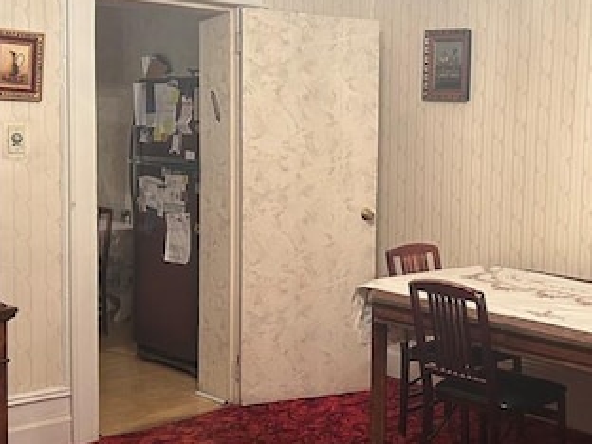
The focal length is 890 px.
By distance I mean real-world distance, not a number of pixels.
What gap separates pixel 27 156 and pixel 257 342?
5.05 feet

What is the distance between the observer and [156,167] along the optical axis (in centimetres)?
573

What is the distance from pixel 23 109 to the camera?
13.4ft

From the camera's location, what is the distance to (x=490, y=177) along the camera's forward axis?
4.71m

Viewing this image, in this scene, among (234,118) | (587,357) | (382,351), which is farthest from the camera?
(234,118)

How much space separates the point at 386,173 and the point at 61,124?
1.96m

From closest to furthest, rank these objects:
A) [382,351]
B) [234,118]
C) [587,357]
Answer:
[587,357] < [382,351] < [234,118]

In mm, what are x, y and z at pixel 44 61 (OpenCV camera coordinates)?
(-1105, -711, 4098)

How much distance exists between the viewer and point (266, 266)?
4.82 m

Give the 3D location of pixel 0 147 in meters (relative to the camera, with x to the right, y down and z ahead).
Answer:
(-1.27, -0.33, 4.04)

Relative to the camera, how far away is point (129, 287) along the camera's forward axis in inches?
262

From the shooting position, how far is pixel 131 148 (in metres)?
6.16

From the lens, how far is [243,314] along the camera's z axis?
4.81 metres

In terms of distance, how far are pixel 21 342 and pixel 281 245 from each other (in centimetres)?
141

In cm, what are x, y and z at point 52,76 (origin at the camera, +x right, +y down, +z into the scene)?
(-108, -65, 413)

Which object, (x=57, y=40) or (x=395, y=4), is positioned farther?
(x=395, y=4)

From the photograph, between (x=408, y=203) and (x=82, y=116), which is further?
(x=408, y=203)

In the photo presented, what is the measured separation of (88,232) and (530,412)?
2183 mm

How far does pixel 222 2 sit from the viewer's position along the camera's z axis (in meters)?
4.67

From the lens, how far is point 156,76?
5872mm

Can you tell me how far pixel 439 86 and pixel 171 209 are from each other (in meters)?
1.82

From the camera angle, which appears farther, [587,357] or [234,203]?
[234,203]

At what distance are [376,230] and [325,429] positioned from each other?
1363 mm
